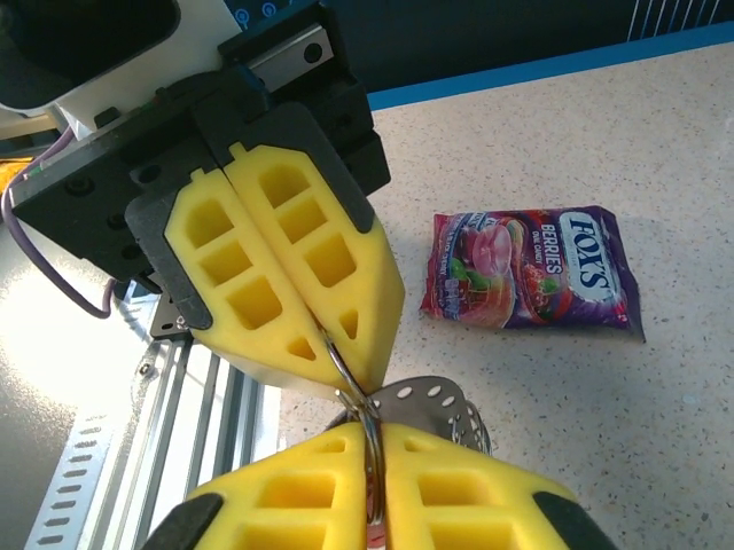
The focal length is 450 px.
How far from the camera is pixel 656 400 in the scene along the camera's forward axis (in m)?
0.295

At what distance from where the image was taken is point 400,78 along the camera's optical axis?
0.658 meters

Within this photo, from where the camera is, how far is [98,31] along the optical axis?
90mm

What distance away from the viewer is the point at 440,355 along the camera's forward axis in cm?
34.5

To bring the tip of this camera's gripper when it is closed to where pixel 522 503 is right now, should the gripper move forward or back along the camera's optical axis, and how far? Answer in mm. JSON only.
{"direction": "back", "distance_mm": 33}

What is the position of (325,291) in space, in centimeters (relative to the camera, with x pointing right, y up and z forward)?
(-1.0, -0.3, 10.2)

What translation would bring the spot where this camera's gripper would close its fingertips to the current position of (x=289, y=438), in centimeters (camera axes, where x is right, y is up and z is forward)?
(-5.8, -8.0, 22.9)

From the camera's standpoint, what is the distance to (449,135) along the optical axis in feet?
1.772

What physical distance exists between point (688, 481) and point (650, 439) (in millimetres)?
28

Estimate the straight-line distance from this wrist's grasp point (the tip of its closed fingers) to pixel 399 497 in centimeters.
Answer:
3.1

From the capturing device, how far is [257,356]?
0.099 meters

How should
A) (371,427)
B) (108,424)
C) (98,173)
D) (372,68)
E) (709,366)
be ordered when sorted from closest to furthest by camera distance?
1. (371,427)
2. (98,173)
3. (709,366)
4. (108,424)
5. (372,68)

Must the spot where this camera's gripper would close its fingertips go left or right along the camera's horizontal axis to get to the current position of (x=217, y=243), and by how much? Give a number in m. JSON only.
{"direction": "left", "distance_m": 0.037}

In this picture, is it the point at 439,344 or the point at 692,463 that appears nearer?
the point at 692,463

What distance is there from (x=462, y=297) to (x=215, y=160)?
0.904ft

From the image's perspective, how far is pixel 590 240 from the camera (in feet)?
1.174

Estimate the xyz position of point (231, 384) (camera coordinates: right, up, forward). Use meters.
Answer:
(-0.111, -0.084, 0.361)

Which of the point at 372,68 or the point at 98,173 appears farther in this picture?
the point at 372,68

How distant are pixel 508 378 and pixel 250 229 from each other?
0.267 meters

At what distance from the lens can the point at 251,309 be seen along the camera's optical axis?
105 millimetres

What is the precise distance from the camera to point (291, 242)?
10.7 cm

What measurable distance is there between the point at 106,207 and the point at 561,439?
0.286 meters

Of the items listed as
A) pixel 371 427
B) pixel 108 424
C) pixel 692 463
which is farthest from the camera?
pixel 108 424

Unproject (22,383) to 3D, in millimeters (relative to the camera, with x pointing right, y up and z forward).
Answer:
(-311, -93, 399)

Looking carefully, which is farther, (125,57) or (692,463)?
(692,463)

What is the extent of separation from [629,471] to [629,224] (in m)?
0.224
